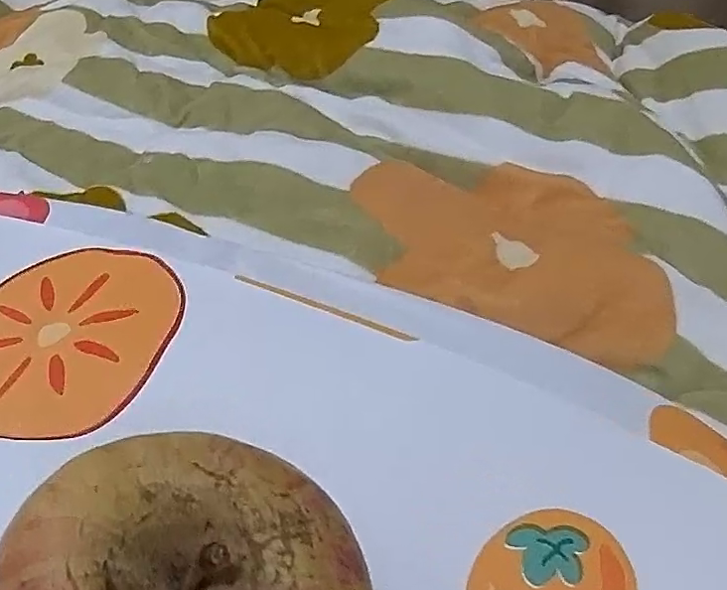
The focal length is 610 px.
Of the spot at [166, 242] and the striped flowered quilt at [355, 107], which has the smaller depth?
spot at [166, 242]

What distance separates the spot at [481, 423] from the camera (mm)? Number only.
171

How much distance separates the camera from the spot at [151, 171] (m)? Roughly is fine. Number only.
0.57

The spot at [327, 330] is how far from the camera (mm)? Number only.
190

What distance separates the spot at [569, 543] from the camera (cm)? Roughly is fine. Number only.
15

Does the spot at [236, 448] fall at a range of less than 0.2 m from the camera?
Yes.

